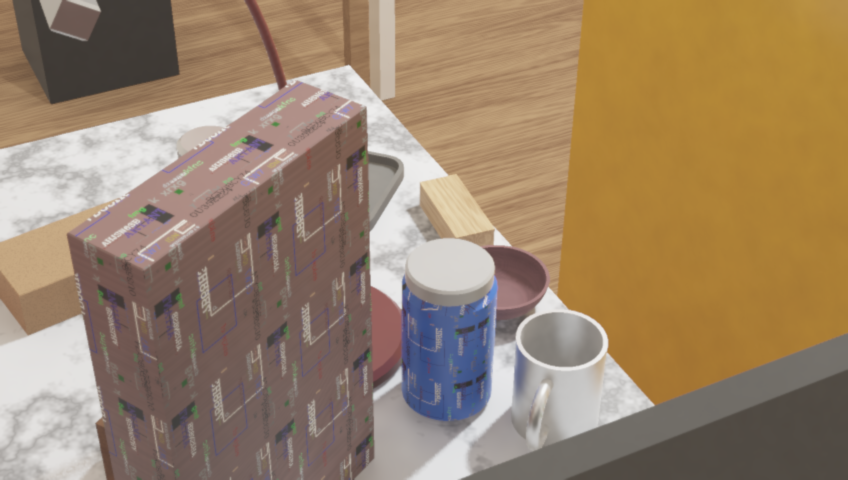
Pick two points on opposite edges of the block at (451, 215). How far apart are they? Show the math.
Real size ≈ 4.5 cm
Opposite edges: (435, 228), (474, 200)
Size in the image = √((474 - 435)² + (228 - 200)²) = 48 px
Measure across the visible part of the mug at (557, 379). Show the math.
Real size ≈ 6.7 cm
Opposite edges: (513, 377), (602, 383)
Size in the image = √((602 - 513)² + (383 - 377)²) = 89 px
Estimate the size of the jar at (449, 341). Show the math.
Real size ≈ 14.5 cm
Opposite edges: (449, 238), (449, 420)
Size in the image = 420 - 238 = 182 px
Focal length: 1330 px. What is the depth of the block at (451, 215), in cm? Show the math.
Depth = focal length · real size / size in the image = 1330 · 4.5 / 48 = 124.7 cm
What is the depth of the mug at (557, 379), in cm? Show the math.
Depth = focal length · real size / size in the image = 1330 · 6.7 / 89 = 100.1 cm
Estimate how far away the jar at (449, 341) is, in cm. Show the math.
Depth = focal length · real size / size in the image = 1330 · 14.5 / 182 = 106.0 cm
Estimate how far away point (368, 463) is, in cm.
101.2
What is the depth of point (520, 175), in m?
2.823
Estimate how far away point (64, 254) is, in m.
1.143
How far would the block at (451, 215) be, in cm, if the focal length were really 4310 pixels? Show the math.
Depth = focal length · real size / size in the image = 4310 · 4.5 / 48 = 404.1 cm
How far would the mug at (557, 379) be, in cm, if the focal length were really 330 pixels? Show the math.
Depth = focal length · real size / size in the image = 330 · 6.7 / 89 = 24.8 cm
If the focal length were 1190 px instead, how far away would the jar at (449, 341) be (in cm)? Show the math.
Depth = focal length · real size / size in the image = 1190 · 14.5 / 182 = 94.8 cm
